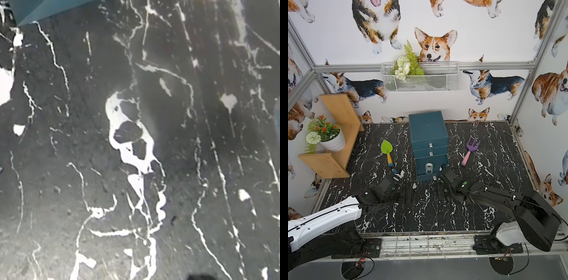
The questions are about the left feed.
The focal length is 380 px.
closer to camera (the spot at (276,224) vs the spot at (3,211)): the spot at (3,211)
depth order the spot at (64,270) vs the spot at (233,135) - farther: the spot at (233,135)
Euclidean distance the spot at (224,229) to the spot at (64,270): 10 centimeters
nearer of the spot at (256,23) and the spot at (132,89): the spot at (132,89)
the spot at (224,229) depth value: 25 centimeters
